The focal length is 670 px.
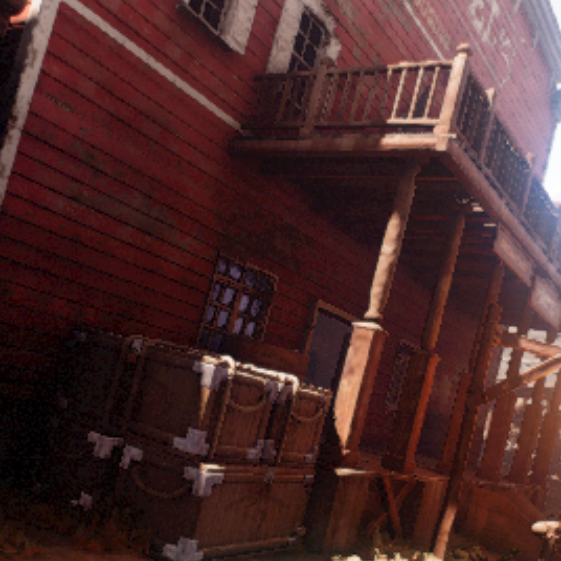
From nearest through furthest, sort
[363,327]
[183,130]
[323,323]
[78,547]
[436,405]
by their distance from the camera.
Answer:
[78,547] → [363,327] → [183,130] → [436,405] → [323,323]

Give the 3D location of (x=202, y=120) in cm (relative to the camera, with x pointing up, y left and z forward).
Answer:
(201, 99, 905)

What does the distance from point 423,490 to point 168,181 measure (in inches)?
211

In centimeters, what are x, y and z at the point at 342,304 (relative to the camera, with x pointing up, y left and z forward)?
(-50, -115, 1221)

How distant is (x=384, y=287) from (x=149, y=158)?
324 centimetres

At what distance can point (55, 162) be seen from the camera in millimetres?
7424

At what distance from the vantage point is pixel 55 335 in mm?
7582

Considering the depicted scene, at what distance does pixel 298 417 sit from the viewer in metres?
6.89

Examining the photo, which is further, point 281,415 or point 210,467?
point 281,415

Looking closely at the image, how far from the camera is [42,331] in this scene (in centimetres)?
745

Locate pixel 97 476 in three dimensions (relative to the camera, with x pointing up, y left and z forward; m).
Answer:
(-1.89, 1.73, 6.30)

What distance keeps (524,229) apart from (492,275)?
128 centimetres

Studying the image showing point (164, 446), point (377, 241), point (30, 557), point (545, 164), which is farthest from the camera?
point (545, 164)

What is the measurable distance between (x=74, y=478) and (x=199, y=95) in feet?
16.5

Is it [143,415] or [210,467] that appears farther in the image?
[143,415]

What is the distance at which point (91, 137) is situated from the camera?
7737mm

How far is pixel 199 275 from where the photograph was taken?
9.29 metres

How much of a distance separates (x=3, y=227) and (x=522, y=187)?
7.11m

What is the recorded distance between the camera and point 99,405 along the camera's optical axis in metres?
6.53

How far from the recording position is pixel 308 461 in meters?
7.18

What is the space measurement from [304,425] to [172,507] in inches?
74.2

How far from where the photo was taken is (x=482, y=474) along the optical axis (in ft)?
38.9
